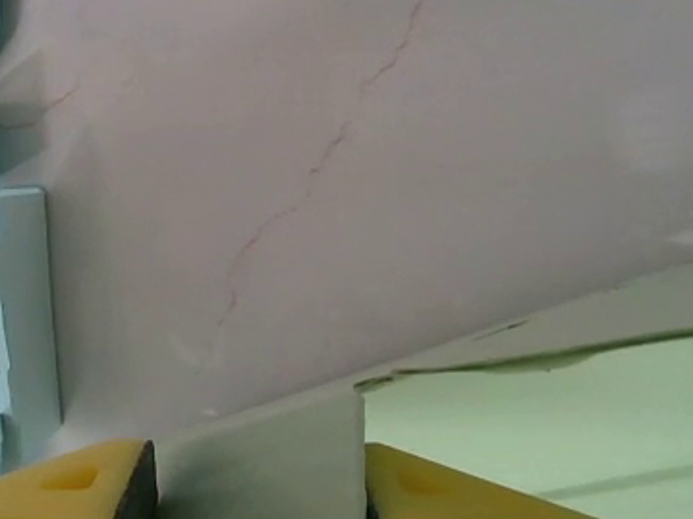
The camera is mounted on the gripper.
### Tell me the distance between pixel (491, 126) and pixel (222, 166). [m] Roughly is fine.
0.09

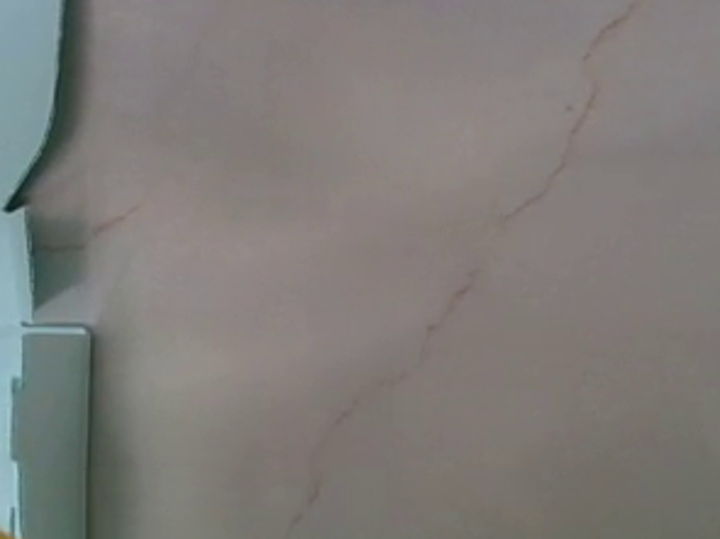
### Tell me the distance between pixel (101, 59) and pixel (137, 230). [m] Roughly is fine.
0.06

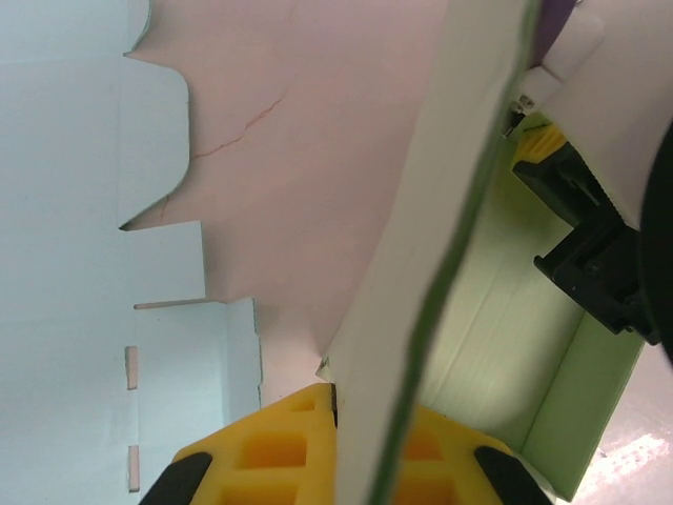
### Tell me the distance between pixel (32, 243) and pixel (516, 381). [m] Roughly is fine.
0.25

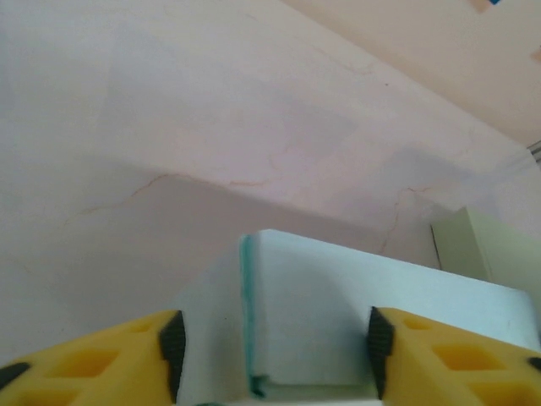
### Tell me the distance between pixel (267, 18) and pixel (17, 81). [m] Roughly is fine.
0.26

